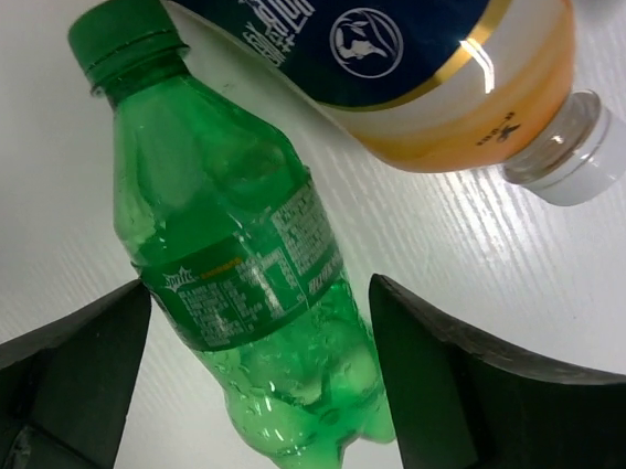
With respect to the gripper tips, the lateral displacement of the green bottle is 0.8 cm left.
